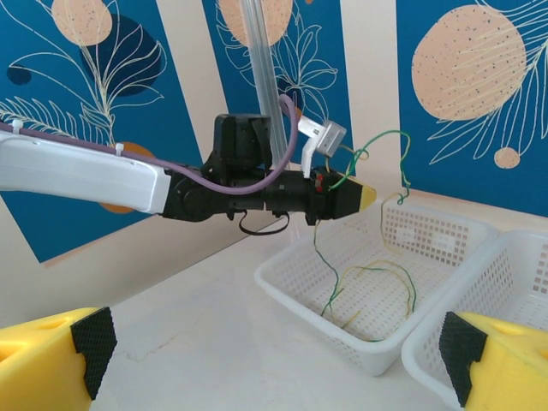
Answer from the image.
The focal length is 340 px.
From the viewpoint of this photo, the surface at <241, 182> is 426 mm away.
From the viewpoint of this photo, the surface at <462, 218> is 589 mm away.
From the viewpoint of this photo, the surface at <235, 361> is 533 mm away.
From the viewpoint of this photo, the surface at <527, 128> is 485 mm away.
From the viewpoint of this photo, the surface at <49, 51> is 629 mm away.
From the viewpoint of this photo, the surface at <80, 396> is 82 mm away.
